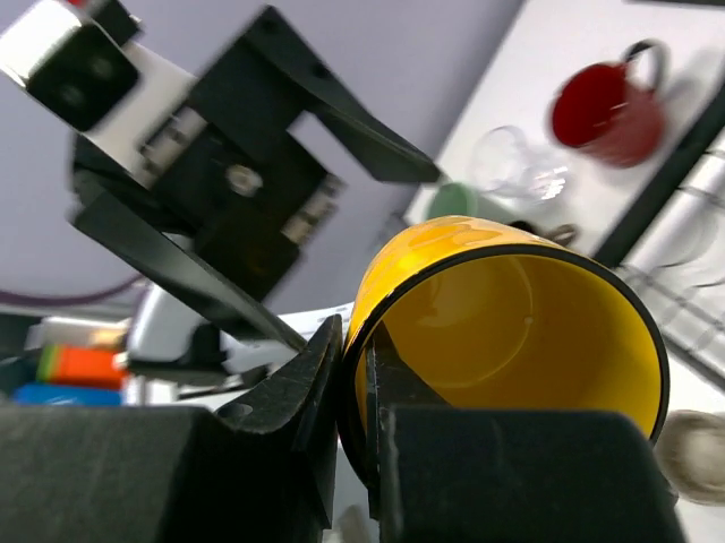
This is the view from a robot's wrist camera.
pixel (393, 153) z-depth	0.20m.
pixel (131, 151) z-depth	0.22m.
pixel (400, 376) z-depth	0.09m.
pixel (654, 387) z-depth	0.12m.
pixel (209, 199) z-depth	0.23m.
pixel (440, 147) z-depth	0.82m.
